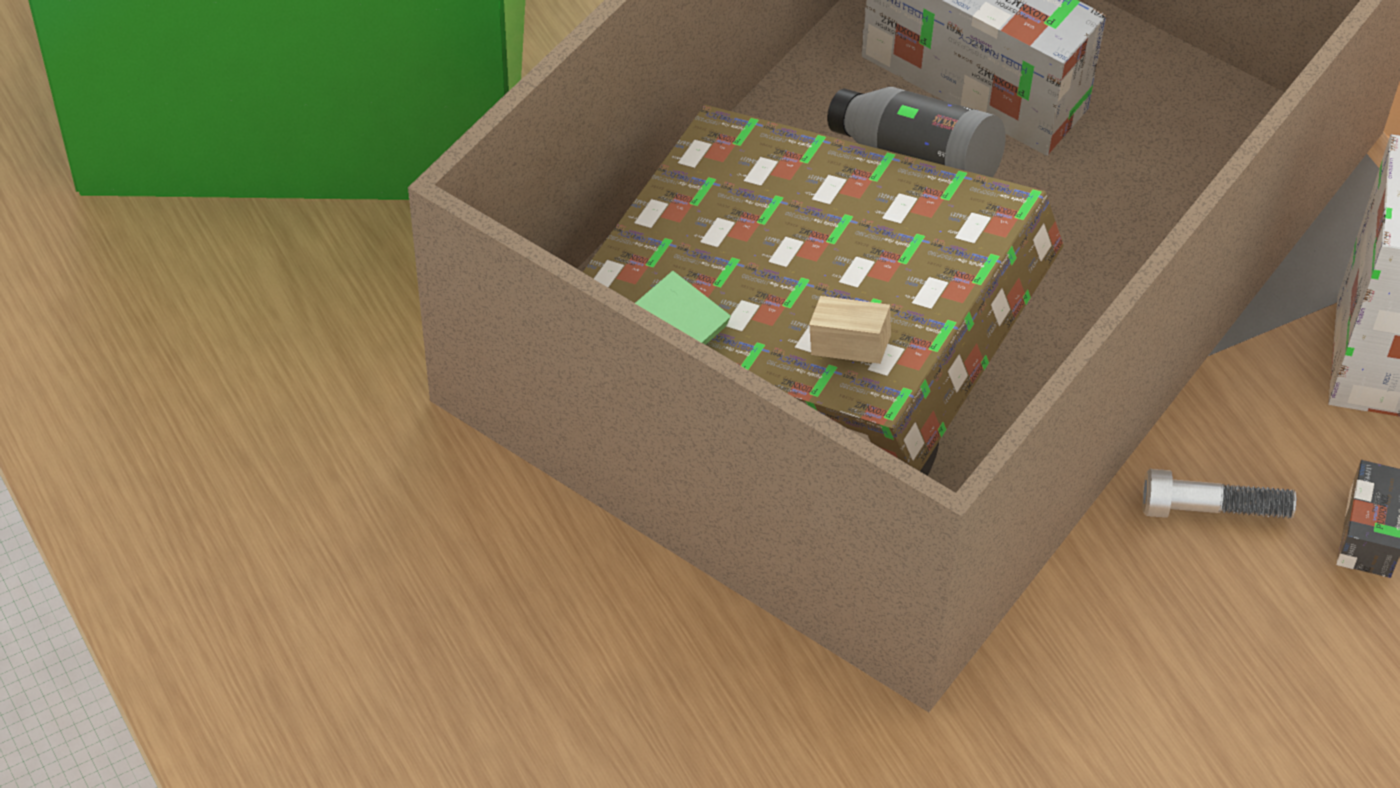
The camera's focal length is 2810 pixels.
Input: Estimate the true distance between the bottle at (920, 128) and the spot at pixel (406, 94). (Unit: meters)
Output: 0.35 metres
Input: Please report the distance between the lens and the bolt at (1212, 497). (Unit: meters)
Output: 1.82 metres
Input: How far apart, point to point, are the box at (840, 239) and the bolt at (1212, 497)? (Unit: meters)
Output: 0.29 metres
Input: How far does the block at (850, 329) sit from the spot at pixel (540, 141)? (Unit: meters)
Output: 0.25 metres
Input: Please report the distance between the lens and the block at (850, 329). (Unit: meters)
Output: 1.70 metres
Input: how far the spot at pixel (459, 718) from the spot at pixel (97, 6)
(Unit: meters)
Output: 0.52 metres
